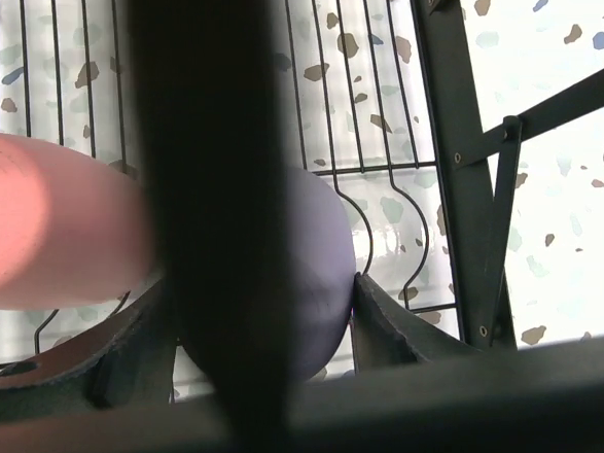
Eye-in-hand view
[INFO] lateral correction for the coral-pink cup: left
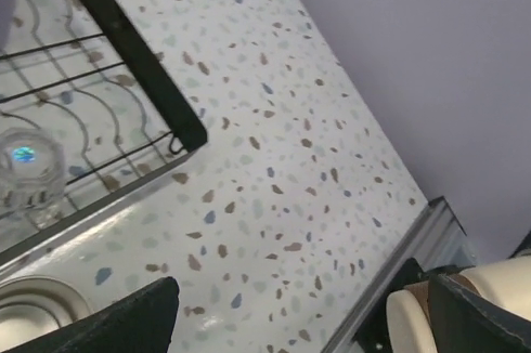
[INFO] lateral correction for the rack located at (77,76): left
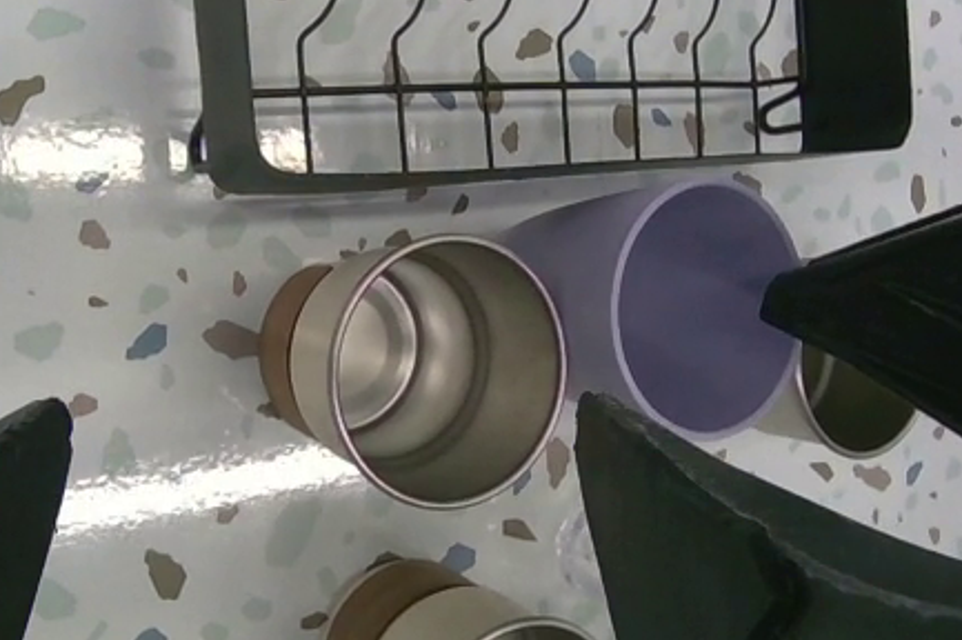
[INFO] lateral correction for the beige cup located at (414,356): right
